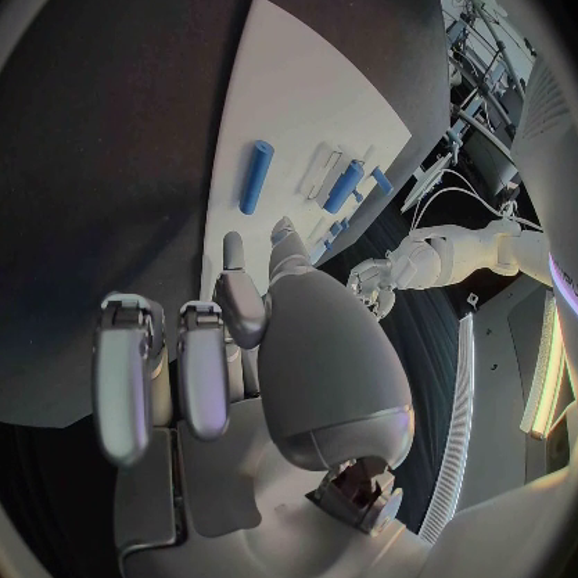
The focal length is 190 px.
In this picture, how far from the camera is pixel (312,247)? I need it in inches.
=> ~16.5 in
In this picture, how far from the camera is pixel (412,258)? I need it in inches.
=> ~14.4 in
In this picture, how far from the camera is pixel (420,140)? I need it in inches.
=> ~14.0 in
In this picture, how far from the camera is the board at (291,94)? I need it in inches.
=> ~4.1 in
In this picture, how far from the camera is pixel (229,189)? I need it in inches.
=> ~5.4 in
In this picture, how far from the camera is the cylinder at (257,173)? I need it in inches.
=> ~4.8 in
